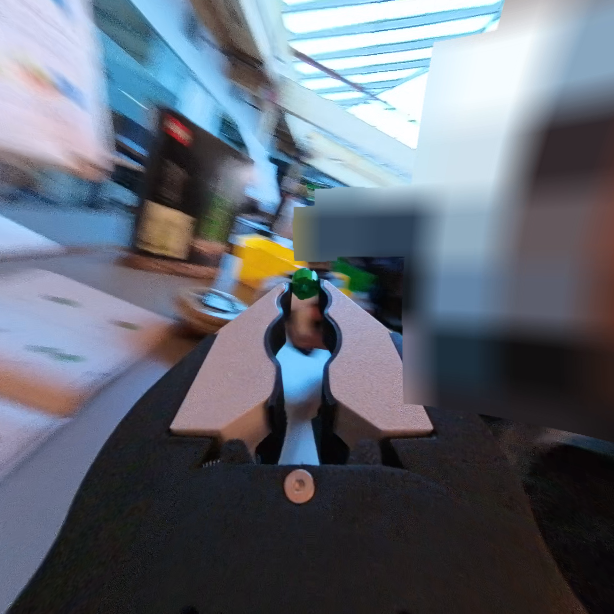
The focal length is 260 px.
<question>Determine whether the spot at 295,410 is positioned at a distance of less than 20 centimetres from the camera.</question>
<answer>no</answer>
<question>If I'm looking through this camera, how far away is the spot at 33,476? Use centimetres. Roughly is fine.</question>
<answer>About 16 centimetres.</answer>
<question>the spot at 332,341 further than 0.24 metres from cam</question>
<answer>no</answer>
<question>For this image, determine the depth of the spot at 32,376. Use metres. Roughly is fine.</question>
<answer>0.20 metres, roughly.</answer>
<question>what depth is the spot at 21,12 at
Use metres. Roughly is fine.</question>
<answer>0.29 metres or so.</answer>
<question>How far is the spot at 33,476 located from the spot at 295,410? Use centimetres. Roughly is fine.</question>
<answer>roughly 23 centimetres</answer>
